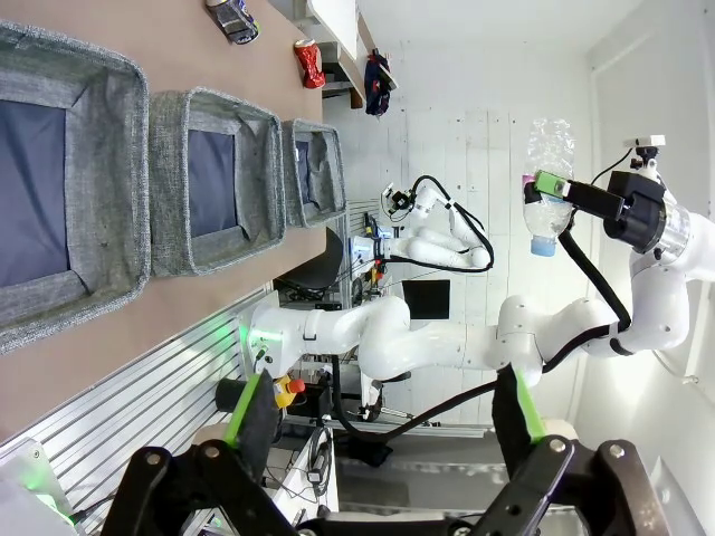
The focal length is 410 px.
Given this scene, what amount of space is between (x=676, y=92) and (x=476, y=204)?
6.444 feet

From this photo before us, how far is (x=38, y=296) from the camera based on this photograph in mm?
283

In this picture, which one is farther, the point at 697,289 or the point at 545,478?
the point at 697,289

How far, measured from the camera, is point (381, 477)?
11.120ft

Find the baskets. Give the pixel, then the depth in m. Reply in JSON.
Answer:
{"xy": [213, 180], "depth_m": 0.585}

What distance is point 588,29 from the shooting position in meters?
2.501

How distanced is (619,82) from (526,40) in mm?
924

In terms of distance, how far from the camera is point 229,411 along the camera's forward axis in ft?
2.831

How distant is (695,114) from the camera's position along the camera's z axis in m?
1.546

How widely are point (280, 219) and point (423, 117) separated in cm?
304.5

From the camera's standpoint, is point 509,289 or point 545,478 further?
point 509,289

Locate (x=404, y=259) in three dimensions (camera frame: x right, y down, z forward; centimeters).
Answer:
(22.9, -7.9, 216.5)

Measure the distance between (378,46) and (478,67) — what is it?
0.939 meters

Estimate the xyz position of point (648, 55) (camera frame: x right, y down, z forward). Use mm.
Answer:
(1924, -1474, 1931)

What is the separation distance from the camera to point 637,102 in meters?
2.227

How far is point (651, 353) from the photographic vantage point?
208.2 cm

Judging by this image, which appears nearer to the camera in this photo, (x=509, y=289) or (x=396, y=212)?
(x=396, y=212)

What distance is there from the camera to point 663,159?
198.5 centimetres
